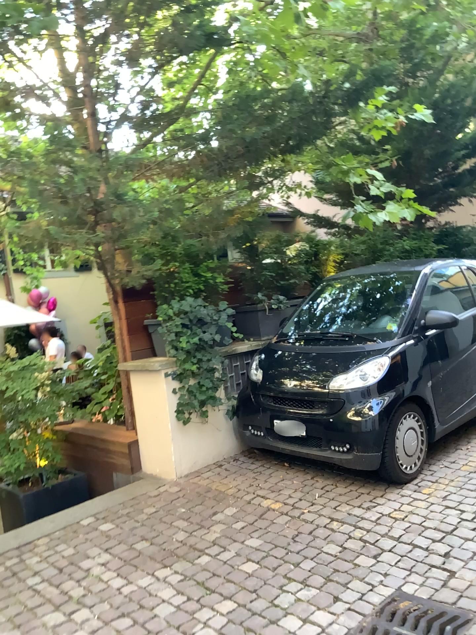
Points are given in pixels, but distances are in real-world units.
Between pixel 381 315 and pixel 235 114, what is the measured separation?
1953mm

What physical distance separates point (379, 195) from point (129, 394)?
110 inches

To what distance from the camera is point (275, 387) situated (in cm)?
400

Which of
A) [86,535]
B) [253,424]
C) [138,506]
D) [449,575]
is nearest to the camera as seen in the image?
[449,575]

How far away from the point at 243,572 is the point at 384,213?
122 inches

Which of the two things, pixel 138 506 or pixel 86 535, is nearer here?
pixel 86 535

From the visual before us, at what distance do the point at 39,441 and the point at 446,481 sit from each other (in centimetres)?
325

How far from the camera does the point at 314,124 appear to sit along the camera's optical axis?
444 centimetres

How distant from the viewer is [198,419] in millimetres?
4344

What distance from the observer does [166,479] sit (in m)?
4.20

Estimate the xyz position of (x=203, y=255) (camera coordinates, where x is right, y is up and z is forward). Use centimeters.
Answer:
(-30, 49, 469)

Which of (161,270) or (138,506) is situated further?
(161,270)

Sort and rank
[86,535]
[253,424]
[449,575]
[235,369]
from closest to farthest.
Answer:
[449,575] < [86,535] < [253,424] < [235,369]

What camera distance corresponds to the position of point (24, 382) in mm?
4496

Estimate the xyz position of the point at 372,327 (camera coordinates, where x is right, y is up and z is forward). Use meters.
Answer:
(1.06, -0.13, 4.15)

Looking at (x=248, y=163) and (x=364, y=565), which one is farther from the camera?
(x=248, y=163)

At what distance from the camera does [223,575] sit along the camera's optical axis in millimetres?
2719

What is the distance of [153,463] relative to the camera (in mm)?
4336

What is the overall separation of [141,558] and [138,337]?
210cm

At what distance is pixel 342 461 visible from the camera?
11.9ft

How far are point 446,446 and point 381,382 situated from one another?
3.30 feet

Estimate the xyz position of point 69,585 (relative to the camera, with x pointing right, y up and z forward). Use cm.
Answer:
(-87, -143, 276)

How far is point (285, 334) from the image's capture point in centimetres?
463
